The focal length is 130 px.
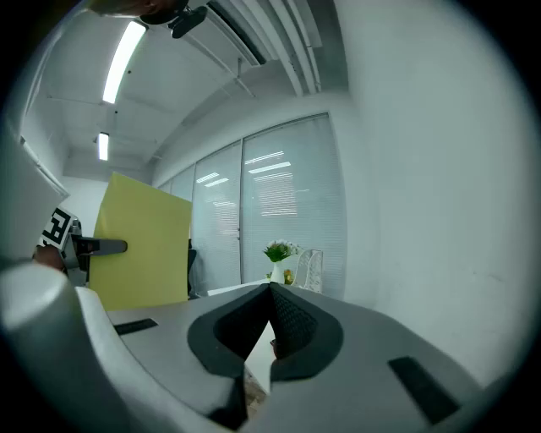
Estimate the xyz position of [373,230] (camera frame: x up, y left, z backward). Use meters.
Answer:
(-0.120, -0.833, -0.876)

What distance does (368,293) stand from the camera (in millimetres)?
818

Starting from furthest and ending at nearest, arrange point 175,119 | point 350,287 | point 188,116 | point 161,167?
point 161,167 > point 188,116 > point 175,119 > point 350,287

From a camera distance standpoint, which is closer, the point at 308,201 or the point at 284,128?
the point at 308,201

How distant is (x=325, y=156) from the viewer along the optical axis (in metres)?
1.134

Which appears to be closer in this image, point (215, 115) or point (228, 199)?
point (228, 199)

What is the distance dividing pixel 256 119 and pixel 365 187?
164.0 centimetres

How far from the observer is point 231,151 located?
171.5 centimetres

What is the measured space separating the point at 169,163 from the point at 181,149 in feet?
2.099

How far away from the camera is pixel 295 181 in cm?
124.6

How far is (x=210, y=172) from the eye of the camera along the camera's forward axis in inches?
73.99

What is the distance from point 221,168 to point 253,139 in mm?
625

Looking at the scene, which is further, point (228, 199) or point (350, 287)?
point (228, 199)

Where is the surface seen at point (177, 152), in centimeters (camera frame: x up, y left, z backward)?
(161.8, 240.8, -263.8)

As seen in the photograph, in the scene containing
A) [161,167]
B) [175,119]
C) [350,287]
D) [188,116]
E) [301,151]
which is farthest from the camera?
[161,167]

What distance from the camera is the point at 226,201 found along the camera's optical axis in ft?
5.369

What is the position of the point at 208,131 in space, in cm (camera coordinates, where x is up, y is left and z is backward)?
(164.8, 122.6, -208.1)

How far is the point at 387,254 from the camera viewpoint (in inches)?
31.01

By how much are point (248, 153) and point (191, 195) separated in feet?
4.282

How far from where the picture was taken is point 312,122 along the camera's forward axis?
1218 millimetres

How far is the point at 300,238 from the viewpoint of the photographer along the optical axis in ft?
3.849

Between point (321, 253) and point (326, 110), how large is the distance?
152.0 cm

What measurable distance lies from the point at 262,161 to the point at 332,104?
108.9 centimetres
